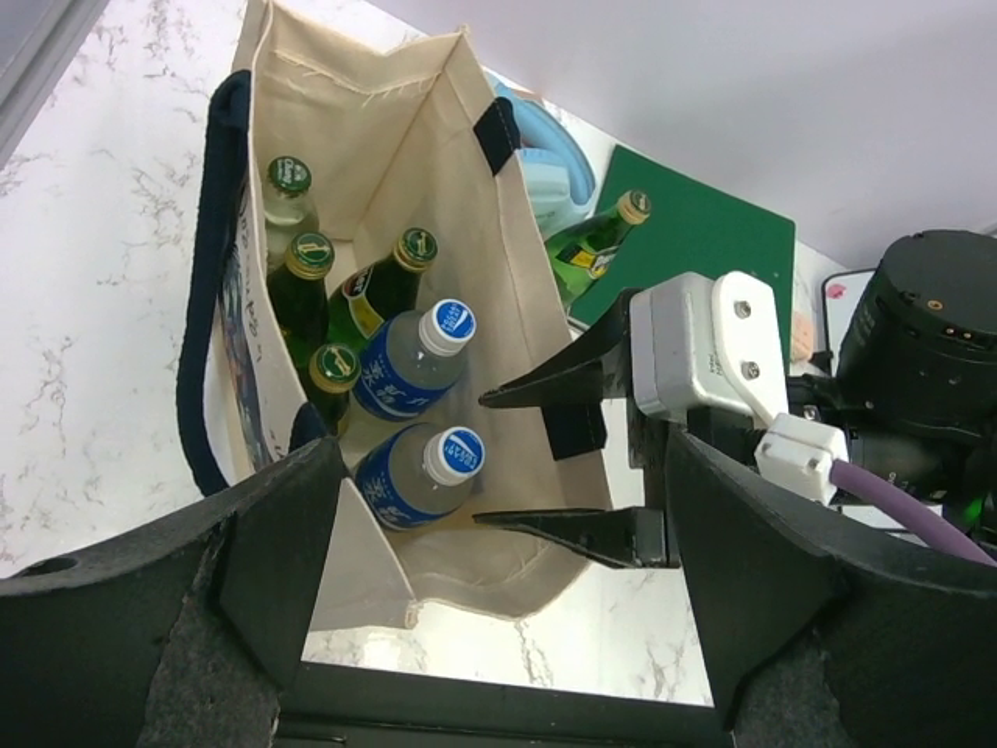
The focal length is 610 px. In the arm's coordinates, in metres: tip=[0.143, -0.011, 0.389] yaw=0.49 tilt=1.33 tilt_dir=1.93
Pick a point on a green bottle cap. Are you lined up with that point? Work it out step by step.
Green bottle cap: pixel (288, 175)
Where the gripper would land if it went straight down: (261, 583)
Offset right in the picture ~ -0.044 m (as if seen from straight overhead; perspective puts the point's pixel right of the landing spot)
Offset up in the picture ~ 0.236 m
Picture right, in the arm's axes = (cos(yaw), sin(yaw)) = (cos(0.49), sin(0.49)) = (0.882, 0.471)
Picture up, in the arm's axes = (-sin(yaw), cos(yaw)) = (-0.471, 0.882)
Move = offset right * picture right + offset up * picture up = -0.044 * (0.882, 0.471) + 0.236 * (-0.471, 0.882) = (-0.150, 0.187) m
Target = tip + move = (0.143, -0.011) + (-0.150, 0.187) = (-0.007, 0.176) m
Length of the move = sqrt((-0.150)**2 + 0.187**2) = 0.240 m
Lined up (within 0.02 m)? 0.240 >= 0.02, so no
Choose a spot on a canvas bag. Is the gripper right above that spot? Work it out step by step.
Canvas bag: pixel (402, 133)
Where the gripper would land if it went straight down: (261, 583)
Offset right in the picture ~ 0.026 m
Offset up in the picture ~ 0.299 m
Picture right, in the arm's axes = (cos(yaw), sin(yaw)) = (cos(0.49), sin(0.49)) = (0.882, 0.471)
Picture up, in the arm's axes = (-sin(yaw), cos(yaw)) = (-0.471, 0.882)
Move = offset right * picture right + offset up * picture up = 0.026 * (0.882, 0.471) + 0.299 * (-0.471, 0.882) = (-0.118, 0.276) m
Target = tip + move = (0.143, -0.011) + (-0.118, 0.276) = (0.025, 0.265) m
Length of the move = sqrt((-0.118)**2 + 0.276**2) = 0.300 m
Lined up (within 0.02 m)? 0.300 >= 0.02, so no
